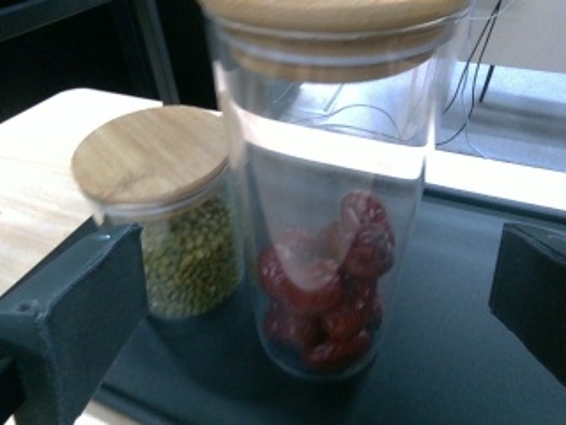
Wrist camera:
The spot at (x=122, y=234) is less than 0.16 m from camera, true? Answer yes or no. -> yes
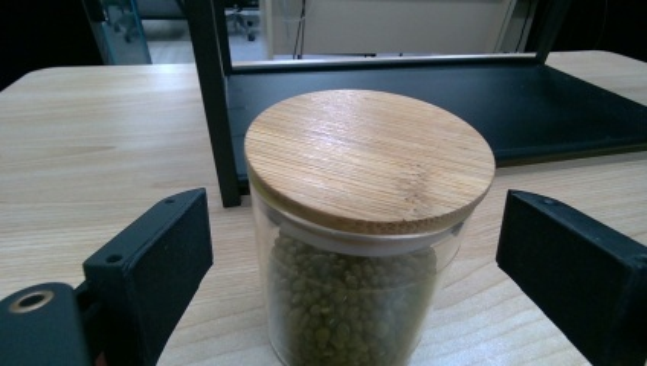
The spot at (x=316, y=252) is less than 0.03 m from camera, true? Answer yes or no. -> no
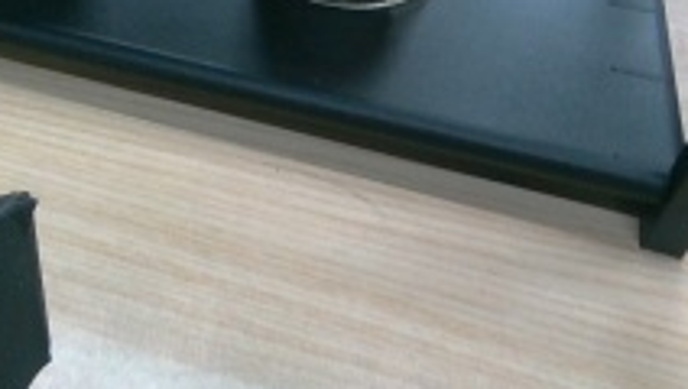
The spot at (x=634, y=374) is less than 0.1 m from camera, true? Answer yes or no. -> no
